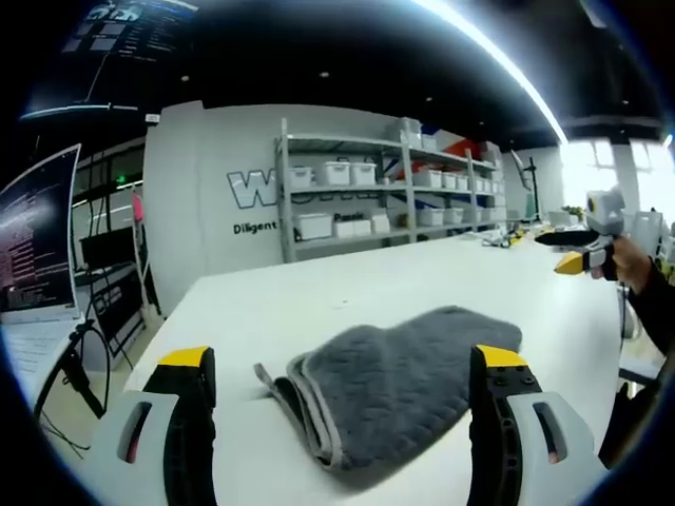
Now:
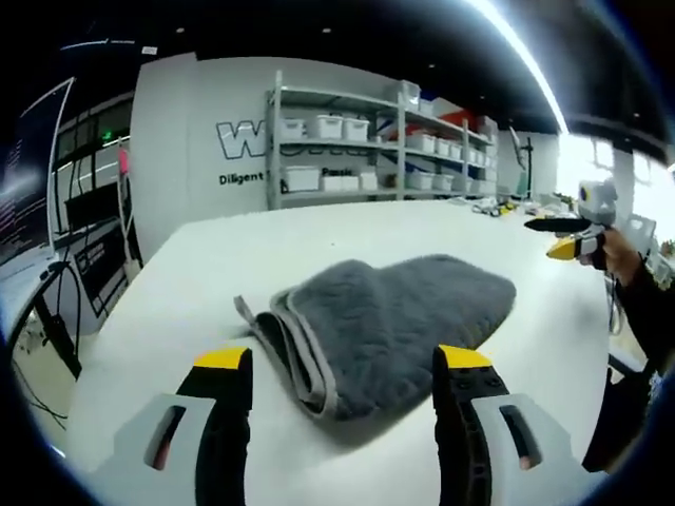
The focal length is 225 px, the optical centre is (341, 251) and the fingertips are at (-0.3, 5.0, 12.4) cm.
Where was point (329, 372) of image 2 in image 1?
[336, 433]
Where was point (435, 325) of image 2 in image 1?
[437, 382]
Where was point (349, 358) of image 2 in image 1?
[355, 420]
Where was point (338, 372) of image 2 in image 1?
[343, 433]
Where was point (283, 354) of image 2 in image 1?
[300, 415]
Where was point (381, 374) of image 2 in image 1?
[381, 434]
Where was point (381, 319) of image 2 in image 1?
[384, 384]
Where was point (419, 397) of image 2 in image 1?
[417, 450]
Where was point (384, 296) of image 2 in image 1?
[390, 357]
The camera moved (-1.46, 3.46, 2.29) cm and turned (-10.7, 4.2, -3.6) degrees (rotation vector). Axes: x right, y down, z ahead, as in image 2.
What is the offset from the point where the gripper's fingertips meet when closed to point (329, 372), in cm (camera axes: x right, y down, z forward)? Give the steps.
In image 1: (336, 433)
Lens distortion: too large to triangulate
Depth ≈ 13.1 cm
Right of the camera ≈ -0.8 cm
Down from the camera ≈ 7.8 cm
Offset = (right, down, depth) − fingertips = (-0.8, 7.8, 13.1) − (-0.3, 5.0, 12.4) = (-0.5, 2.8, 0.7) cm
Is that point where the fingertips would close? no
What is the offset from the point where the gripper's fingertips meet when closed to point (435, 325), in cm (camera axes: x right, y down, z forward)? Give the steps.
In image 1: (437, 382)
Lens distortion: too large to triangulate
Depth ≈ 20.0 cm
Right of the camera ≈ 9.2 cm
Down from the camera ≈ 7.2 cm
Offset = (right, down, depth) − fingertips = (9.2, 7.2, 20.0) − (-0.3, 5.0, 12.4) = (9.5, 2.2, 7.6) cm
Is that point where the fingertips would close? no
